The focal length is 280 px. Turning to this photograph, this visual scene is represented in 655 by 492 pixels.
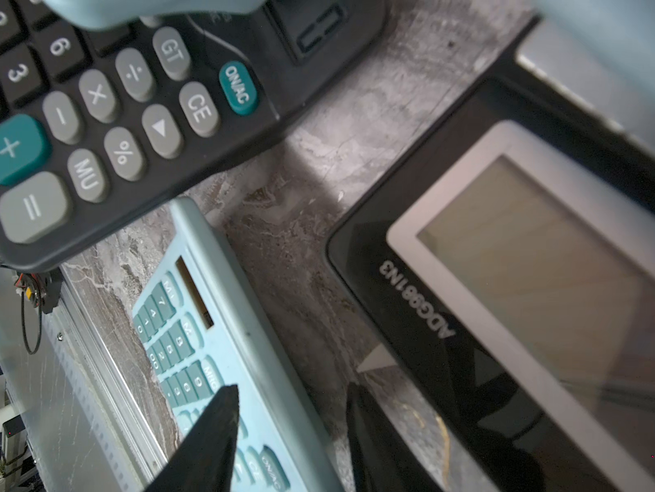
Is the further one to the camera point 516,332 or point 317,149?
point 317,149

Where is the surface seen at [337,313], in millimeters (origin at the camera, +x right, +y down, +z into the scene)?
(3, 26, 118)

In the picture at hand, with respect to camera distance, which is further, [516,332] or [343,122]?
[343,122]

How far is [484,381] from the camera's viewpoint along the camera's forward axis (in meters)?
0.060

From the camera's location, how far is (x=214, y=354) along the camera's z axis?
0.329 feet

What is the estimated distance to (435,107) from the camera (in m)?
0.088

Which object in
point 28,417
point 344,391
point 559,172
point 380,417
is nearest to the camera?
point 559,172

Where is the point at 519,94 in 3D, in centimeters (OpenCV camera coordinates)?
(3.6, -2.7, 5.7)

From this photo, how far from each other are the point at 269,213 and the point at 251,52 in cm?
5.9

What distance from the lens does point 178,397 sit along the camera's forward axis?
0.463ft

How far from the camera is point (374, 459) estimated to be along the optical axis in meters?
0.069

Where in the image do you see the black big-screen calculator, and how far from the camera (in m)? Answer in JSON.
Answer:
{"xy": [534, 298], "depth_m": 0.057}

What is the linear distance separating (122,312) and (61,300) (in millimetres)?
140

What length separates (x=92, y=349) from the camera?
0.818 ft

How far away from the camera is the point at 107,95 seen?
0.256ft

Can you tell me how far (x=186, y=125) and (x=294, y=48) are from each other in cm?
4.0

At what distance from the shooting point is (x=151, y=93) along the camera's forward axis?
0.080 m

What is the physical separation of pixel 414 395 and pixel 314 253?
63 mm
